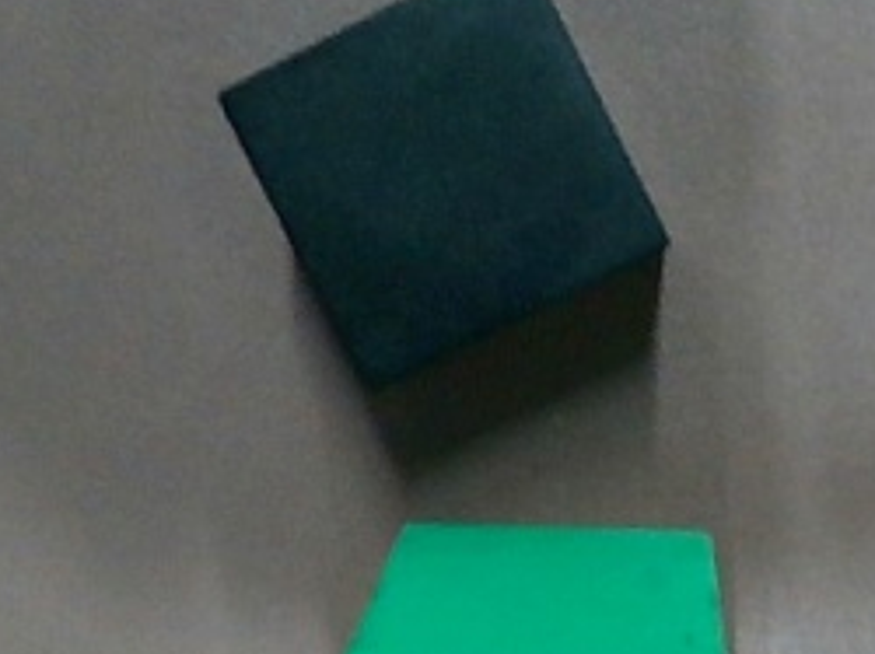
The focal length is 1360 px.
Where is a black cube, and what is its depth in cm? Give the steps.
Pixel: (456, 190)
Endpoints: (306, 279), (611, 130)
Apparent size = √((611 − 306)² + (279 − 130)²) = 339 px
True size ≈ 3.4 cm
Distance from the camera = focal length × true size ÷ apparent size = 1360 × 3.4 ÷ 339 = 13.6 cm
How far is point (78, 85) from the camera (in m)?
0.169
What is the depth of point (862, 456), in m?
0.171
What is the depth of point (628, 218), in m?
0.136
